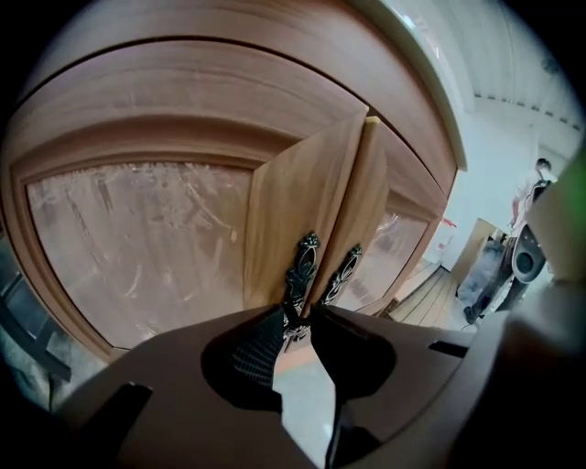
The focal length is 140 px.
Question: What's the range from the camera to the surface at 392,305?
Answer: 0.635 metres

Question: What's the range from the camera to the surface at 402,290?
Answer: 0.684 metres

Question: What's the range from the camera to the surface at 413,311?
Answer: 0.657 metres

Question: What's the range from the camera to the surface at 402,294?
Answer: 0.653 metres

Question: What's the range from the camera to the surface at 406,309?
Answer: 0.675 metres

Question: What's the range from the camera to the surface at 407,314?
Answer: 0.637 metres

